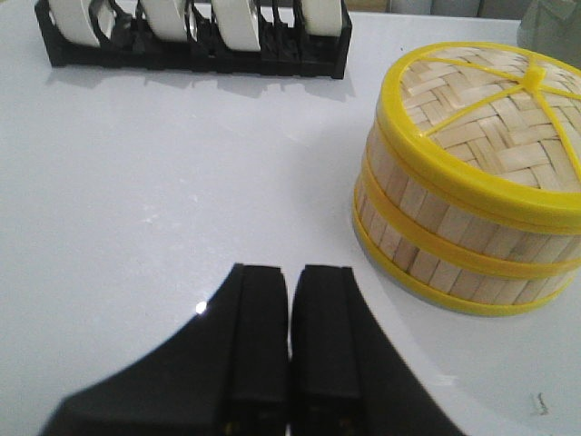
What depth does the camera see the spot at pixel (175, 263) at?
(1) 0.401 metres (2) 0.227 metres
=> 1
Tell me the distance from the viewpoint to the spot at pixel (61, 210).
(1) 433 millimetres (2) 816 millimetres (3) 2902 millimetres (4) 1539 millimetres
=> 1
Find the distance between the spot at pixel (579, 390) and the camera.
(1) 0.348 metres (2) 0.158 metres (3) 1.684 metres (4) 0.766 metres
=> 1
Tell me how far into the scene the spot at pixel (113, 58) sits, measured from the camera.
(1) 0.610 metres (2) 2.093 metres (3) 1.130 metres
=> 1
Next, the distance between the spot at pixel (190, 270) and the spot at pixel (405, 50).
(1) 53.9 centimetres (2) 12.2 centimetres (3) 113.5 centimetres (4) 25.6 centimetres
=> 1
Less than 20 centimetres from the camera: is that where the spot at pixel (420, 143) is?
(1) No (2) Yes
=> 1
